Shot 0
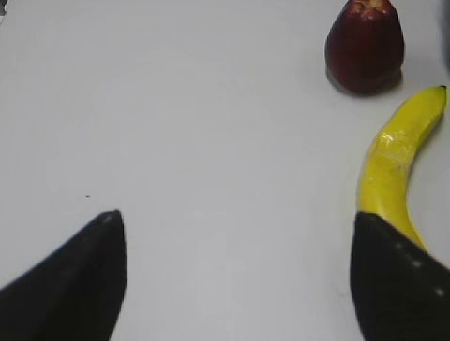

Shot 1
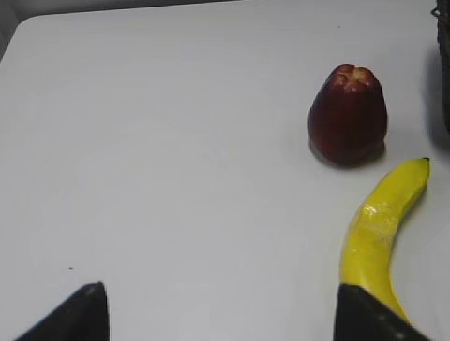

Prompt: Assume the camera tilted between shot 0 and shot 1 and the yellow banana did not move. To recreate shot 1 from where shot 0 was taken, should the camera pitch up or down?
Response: Up.

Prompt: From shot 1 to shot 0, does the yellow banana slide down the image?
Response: No.

